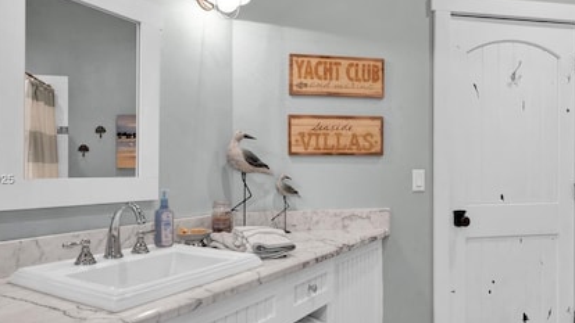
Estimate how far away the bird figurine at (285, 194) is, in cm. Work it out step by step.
Edges: (289, 176), (282, 229)
Physical span ≈ 27.2 cm
Span in pixels = sqrt((289 - 282)^2 + (229 - 176)^2) = 53 px
Focal length ≈ 420 px
Depth = focal length * physical span / span in pixels = 420 * 27.2 / 53 = 215.5 cm
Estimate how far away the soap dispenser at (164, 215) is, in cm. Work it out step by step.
Edges: (164, 190), (164, 247)
Physical span ≈ 23.2 cm
Span in pixels = 247 - 190 = 57 px
Depth = focal length * physical span / span in pixels = 420 * 23.2 / 57 = 170.9 cm
